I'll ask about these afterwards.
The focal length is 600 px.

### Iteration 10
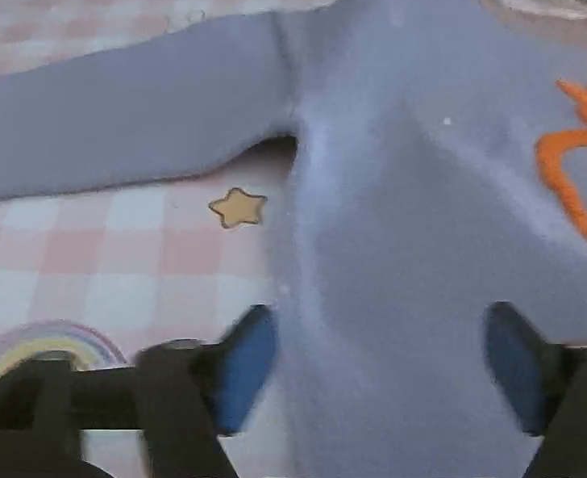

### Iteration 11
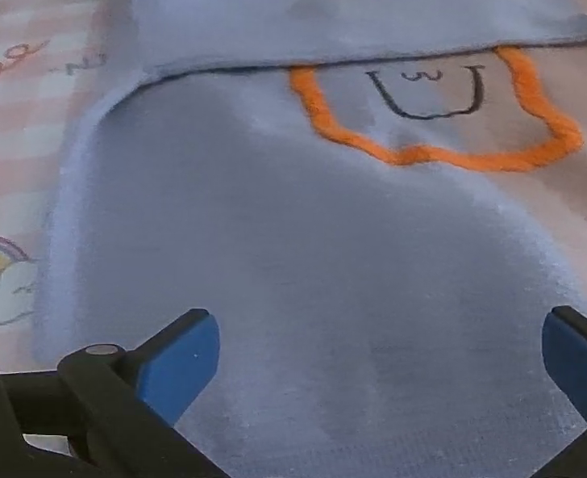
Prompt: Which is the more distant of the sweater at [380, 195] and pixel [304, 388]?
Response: The sweater at [380, 195].

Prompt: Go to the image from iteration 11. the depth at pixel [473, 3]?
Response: 14.6 inches.

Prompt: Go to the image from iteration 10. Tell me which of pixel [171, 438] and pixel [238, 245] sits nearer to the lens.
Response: Pixel [171, 438].

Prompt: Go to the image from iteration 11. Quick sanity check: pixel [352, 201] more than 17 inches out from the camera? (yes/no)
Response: No.

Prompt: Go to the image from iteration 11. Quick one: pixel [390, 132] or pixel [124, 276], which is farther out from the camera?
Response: Pixel [390, 132].

